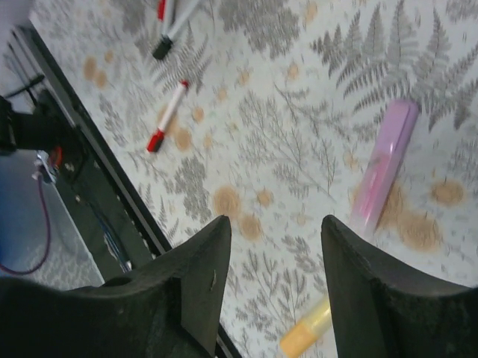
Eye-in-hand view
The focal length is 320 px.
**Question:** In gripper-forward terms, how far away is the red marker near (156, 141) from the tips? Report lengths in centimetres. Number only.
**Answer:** 23.0

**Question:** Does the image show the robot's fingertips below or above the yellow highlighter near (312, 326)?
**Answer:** above

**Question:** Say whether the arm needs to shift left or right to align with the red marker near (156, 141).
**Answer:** left

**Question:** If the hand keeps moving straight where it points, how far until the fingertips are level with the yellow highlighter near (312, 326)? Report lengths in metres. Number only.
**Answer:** 0.007

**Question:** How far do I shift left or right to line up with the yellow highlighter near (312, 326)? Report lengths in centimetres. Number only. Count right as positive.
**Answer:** 3.4

